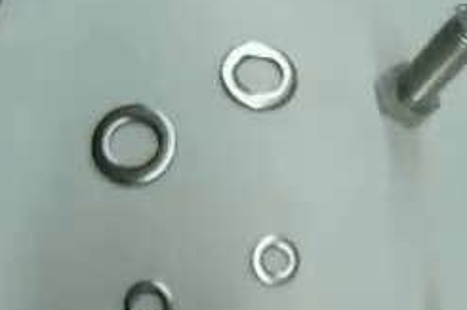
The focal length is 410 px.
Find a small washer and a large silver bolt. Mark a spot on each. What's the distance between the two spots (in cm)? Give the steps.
Small washer: at (269, 99), depth: about 17.6 cm
Large silver bolt: at (408, 86), depth: about 15.9 cm
Offset in the image plane: about 6.3 cm
Depth offset = 17.6 - 15.9 = 1.7 cm
Distance = sqrt(offset in the image plane^2 + depth offset^2) = sqrt(6.3^2 + 1.7^2) = 6.5 cm
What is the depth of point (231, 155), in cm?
16.9
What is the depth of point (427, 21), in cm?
19.4
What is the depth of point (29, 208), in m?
0.163
